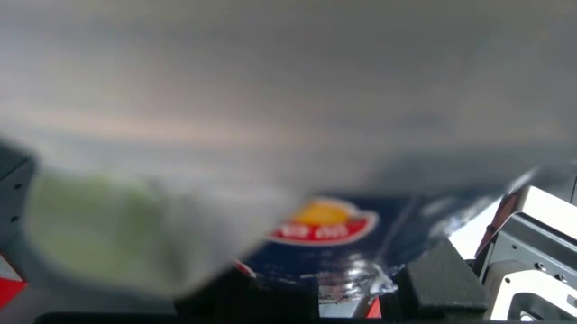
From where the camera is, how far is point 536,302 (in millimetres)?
321

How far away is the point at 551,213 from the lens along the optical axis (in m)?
0.359

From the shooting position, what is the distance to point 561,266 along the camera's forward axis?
1.127ft

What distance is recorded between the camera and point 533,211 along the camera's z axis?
36.1cm

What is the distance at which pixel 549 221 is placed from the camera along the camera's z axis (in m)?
0.355

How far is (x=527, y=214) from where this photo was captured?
0.360m

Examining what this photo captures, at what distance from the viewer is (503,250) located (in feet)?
1.174

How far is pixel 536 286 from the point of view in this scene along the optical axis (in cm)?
32.6

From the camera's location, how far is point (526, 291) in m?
0.324
